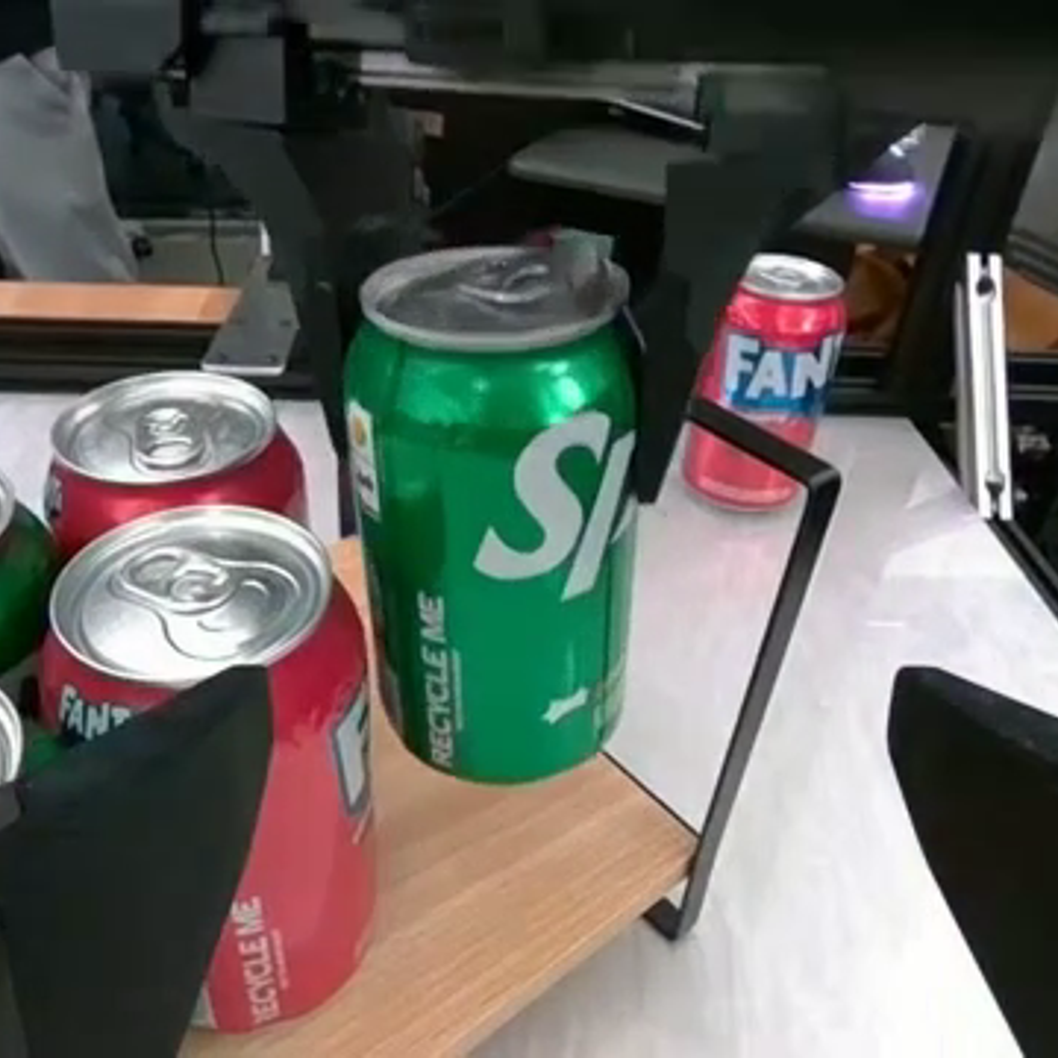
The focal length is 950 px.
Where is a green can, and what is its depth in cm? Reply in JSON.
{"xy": [492, 506], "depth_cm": 19.1}
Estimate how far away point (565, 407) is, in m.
0.182
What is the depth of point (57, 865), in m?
0.065
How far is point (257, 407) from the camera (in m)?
0.245
